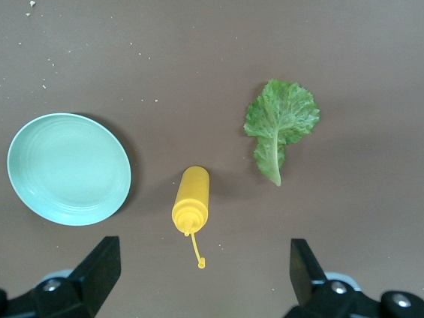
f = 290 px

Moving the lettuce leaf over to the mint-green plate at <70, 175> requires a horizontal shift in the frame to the left.
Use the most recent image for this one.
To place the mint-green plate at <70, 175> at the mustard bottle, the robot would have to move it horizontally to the right in the image.
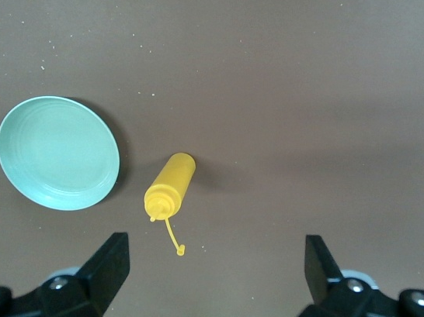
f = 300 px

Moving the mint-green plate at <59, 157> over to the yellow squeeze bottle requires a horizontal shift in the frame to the right.
